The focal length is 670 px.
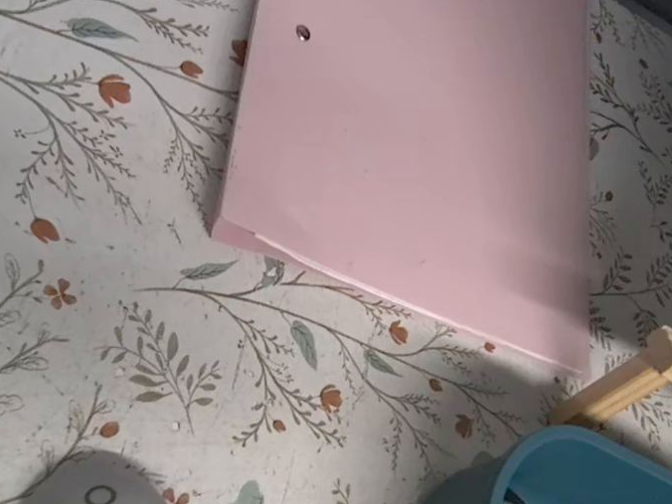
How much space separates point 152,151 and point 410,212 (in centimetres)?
13.3

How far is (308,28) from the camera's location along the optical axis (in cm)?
35.6

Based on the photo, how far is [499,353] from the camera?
37.1 centimetres

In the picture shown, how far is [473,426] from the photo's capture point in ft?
1.13

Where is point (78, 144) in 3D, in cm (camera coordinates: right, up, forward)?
(-11.4, 4.3, 29.0)

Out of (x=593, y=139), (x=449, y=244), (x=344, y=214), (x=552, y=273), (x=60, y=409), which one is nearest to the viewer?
(x=60, y=409)

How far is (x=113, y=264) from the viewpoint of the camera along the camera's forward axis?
0.28 m

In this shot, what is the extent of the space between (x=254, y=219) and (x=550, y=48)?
266 millimetres

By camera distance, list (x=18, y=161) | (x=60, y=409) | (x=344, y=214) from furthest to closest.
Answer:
(x=344, y=214) > (x=18, y=161) > (x=60, y=409)

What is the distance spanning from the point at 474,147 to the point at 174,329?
206mm

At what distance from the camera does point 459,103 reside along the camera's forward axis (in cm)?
40.5

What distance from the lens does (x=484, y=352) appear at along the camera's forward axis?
365 mm

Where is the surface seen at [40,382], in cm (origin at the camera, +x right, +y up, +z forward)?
(-11.6, -4.8, 24.6)

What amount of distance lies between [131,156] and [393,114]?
0.465ft

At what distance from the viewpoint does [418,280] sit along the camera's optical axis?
1.138ft

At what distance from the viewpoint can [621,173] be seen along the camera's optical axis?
1.574 feet

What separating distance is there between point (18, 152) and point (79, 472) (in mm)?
129

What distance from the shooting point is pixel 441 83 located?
1.315 ft

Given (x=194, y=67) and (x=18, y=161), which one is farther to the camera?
(x=194, y=67)

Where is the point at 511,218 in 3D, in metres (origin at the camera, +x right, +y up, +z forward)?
(0.097, 0.015, 0.400)

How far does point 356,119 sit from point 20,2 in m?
0.17

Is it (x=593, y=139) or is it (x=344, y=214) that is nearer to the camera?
(x=344, y=214)
